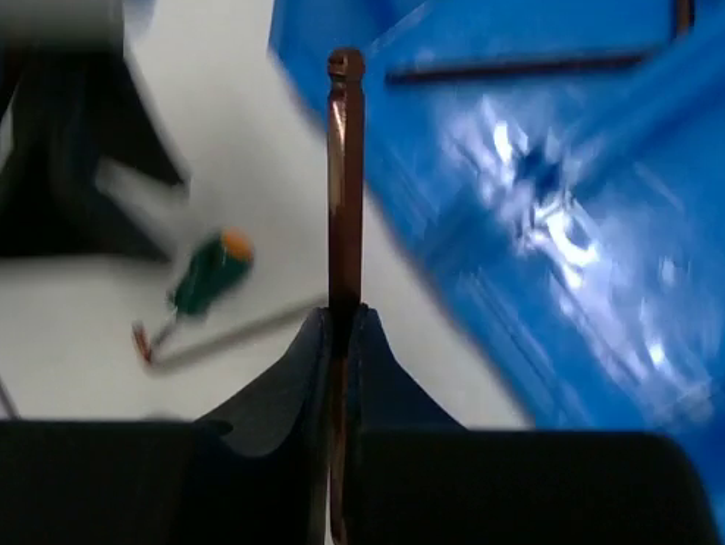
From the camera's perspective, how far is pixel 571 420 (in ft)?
1.05

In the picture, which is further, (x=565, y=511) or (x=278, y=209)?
(x=278, y=209)

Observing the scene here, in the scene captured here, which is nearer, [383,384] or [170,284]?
[383,384]

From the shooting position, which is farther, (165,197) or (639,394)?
(165,197)

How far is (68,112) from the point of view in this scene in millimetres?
193

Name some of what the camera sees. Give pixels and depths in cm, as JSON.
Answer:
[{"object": "blue tray", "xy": [665, 279], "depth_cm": 31.6}, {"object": "held hex key", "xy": [344, 177], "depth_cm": 12.5}]

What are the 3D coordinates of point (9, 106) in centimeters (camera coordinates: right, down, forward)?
(-11.4, -5.4, 18.5)

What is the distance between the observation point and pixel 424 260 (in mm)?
291

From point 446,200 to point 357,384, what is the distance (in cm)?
26.1

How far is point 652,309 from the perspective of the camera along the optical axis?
1.040 feet

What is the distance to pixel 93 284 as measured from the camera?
396 millimetres

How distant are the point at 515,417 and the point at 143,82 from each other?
328 millimetres

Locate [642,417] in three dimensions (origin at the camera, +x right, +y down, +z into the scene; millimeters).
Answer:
(154, 80, 315)

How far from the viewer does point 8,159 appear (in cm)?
19.3

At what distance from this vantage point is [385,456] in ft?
0.11

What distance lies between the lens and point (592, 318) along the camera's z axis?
324mm

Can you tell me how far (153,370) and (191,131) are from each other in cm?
16.1

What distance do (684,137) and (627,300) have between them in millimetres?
97
